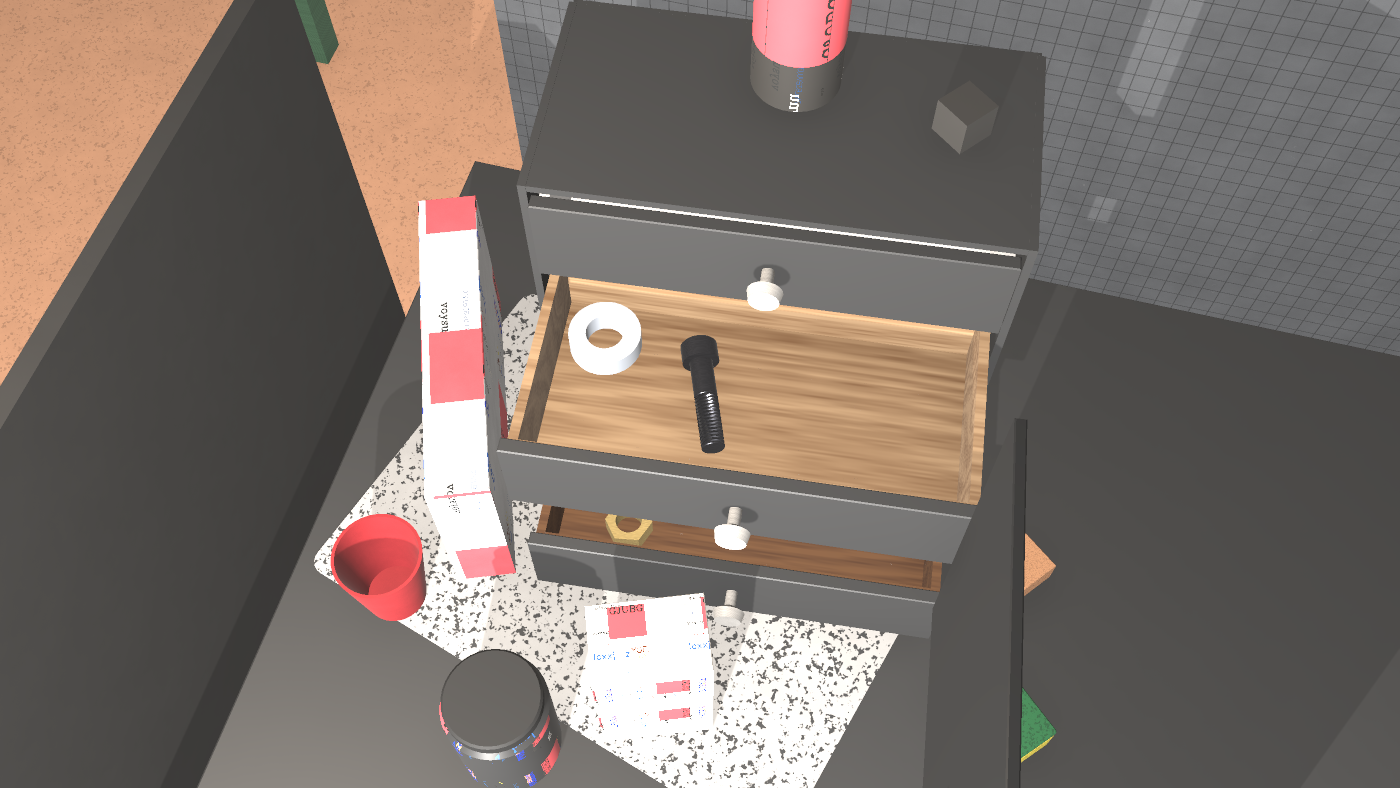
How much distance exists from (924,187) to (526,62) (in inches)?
27.98

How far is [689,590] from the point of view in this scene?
3.939ft

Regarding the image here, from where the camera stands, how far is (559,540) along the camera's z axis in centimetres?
116.6

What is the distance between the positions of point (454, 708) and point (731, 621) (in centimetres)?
25.6

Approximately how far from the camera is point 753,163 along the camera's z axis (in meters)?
0.995

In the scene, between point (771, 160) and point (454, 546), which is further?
point (454, 546)

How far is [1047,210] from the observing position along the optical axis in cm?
153.1

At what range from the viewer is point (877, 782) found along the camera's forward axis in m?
1.157

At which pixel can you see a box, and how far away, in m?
(651,666), 1.038 m

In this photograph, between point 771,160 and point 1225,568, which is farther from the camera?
point 1225,568

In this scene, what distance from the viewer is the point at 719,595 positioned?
1200 mm

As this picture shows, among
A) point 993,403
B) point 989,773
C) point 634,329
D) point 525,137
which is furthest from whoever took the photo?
point 525,137

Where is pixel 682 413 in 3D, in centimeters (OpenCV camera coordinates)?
(-1.5, 1.6, 110.6)

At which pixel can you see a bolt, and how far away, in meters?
(704, 389), 1.088 meters

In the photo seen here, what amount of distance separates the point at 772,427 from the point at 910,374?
128 mm

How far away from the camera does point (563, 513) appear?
1270 mm

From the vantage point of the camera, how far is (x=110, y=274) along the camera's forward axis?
1153 millimetres

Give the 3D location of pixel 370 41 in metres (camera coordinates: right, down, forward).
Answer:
(-0.671, -0.718, 2.710)

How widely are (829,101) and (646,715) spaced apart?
0.524m
